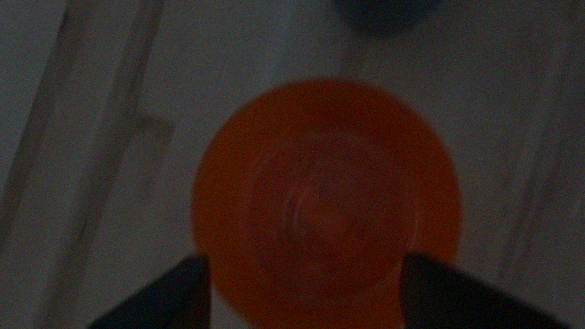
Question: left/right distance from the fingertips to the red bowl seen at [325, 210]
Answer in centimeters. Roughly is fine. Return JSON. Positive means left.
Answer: {"left_cm": -3}

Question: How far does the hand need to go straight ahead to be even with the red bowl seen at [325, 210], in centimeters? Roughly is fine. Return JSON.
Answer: {"answer_cm": 16}

